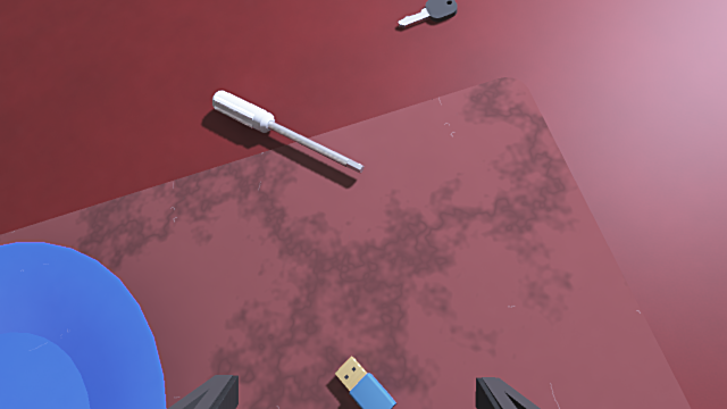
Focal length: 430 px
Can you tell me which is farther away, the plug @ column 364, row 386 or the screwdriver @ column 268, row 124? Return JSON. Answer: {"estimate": "screwdriver"}
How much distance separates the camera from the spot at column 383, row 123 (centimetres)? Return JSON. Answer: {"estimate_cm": 28.2}
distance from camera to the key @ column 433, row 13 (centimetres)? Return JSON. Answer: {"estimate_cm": 30.6}
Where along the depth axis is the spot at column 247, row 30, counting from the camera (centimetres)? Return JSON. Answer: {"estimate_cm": 34.0}
